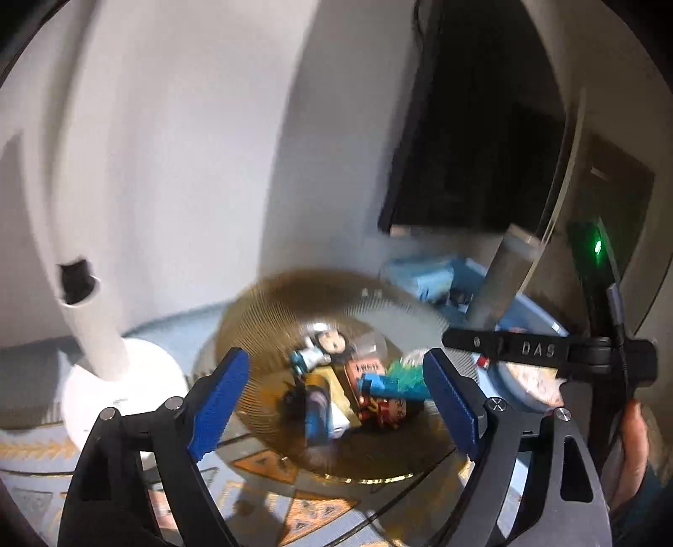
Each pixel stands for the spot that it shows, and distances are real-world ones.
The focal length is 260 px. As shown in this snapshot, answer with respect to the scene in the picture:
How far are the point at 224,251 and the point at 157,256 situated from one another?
8.2cm

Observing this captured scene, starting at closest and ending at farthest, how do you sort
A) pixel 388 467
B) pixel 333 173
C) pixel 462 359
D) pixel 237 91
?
pixel 388 467, pixel 237 91, pixel 462 359, pixel 333 173

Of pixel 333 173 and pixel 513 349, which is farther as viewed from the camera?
pixel 333 173

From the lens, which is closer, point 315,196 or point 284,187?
point 284,187

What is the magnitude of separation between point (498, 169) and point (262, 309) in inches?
16.63

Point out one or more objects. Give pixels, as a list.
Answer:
- white lamp stand (105, 328)

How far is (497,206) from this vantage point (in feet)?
1.341

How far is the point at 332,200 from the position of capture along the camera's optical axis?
33.3cm

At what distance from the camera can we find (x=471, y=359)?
0.249 m

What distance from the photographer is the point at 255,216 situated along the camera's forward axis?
11.09 inches

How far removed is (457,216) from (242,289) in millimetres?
312

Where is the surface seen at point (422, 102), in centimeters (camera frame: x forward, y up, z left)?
(19.8, 17.4, -8.6)

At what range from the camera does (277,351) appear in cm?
29.2

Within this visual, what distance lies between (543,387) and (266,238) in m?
0.506

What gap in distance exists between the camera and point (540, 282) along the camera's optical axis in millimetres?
1528

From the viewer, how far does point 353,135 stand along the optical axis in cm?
29.1

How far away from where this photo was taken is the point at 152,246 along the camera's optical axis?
0.224 metres

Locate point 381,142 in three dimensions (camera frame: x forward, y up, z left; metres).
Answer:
(0.318, 0.193, -0.066)
